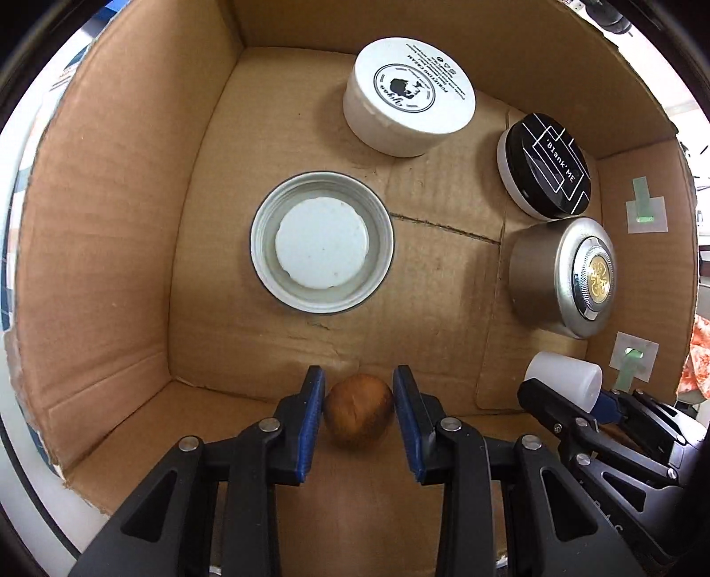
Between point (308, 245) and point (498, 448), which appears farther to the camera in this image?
point (308, 245)

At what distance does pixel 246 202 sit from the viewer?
0.141 m

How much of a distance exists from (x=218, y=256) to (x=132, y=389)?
93mm

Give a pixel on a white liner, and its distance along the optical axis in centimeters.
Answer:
(322, 243), 12.4 centimeters

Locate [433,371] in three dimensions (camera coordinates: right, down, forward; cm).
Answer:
(5.0, 4.6, 16.5)

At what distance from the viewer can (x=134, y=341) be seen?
11.1 cm

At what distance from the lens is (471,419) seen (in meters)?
0.165

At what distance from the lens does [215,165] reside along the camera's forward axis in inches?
5.33

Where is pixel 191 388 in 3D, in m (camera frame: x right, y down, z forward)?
(-0.104, 0.057, 0.145)

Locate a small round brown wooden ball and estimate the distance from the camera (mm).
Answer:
[358,411], 106 mm

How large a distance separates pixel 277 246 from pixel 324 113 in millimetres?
92

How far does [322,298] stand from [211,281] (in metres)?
0.071

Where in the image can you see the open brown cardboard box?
(111, 249)

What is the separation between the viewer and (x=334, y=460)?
0.372 ft

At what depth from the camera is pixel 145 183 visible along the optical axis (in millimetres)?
98

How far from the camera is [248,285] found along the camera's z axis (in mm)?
147

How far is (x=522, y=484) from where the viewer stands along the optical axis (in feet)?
0.166

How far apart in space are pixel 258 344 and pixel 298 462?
0.097m

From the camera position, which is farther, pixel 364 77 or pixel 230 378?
pixel 230 378

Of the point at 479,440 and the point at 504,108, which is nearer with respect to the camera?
the point at 479,440
